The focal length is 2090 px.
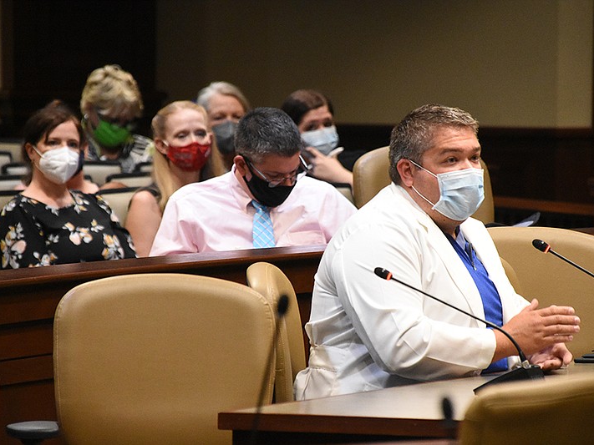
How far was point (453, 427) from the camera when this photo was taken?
111 inches

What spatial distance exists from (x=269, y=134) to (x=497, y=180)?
26.9 feet

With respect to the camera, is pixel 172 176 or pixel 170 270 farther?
pixel 172 176

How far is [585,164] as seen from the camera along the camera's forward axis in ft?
47.5

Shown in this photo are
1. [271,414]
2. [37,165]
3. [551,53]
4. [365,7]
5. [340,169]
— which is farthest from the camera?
[365,7]

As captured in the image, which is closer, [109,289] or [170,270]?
[109,289]

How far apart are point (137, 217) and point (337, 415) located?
4462 millimetres

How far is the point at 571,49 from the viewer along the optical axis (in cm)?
1414

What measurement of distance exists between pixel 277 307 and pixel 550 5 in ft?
34.5

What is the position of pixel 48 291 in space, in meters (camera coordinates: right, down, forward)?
(-0.65, 0.18, 5.48)

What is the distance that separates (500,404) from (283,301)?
97cm

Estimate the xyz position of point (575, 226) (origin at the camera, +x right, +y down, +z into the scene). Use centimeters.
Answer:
(145, 2, 1085)

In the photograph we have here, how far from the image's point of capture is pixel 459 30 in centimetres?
1530

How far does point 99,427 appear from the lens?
457cm

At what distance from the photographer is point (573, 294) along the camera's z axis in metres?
6.08

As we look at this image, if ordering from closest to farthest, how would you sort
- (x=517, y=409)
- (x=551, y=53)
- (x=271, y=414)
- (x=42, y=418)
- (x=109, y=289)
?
(x=517, y=409)
(x=271, y=414)
(x=109, y=289)
(x=42, y=418)
(x=551, y=53)

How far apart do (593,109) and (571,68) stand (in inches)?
13.4

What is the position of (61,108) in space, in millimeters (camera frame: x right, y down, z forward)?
(-918, -443, 8152)

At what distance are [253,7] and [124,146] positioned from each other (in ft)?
22.8

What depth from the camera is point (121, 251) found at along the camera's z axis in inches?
303

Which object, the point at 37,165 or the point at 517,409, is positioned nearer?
the point at 517,409

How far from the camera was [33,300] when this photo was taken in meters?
5.43

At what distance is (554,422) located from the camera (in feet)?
9.45
